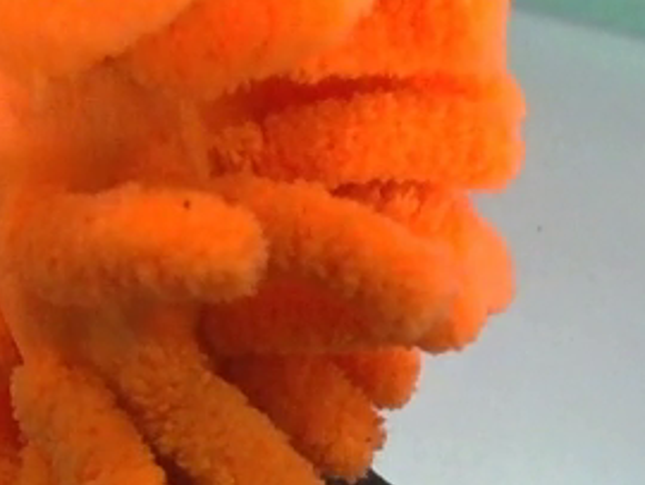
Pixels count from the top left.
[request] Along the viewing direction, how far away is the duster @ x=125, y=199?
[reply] ~0.070 meters
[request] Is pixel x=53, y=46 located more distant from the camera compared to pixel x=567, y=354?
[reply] nope
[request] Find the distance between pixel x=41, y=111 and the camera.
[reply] ~0.070 meters
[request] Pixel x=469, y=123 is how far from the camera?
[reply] ~0.082 meters
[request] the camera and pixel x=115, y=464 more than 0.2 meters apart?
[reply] nope
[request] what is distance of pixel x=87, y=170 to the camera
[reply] ~0.072 meters
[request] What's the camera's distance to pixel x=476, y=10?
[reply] ~0.081 meters
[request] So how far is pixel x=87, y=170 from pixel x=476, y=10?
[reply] ~0.034 meters
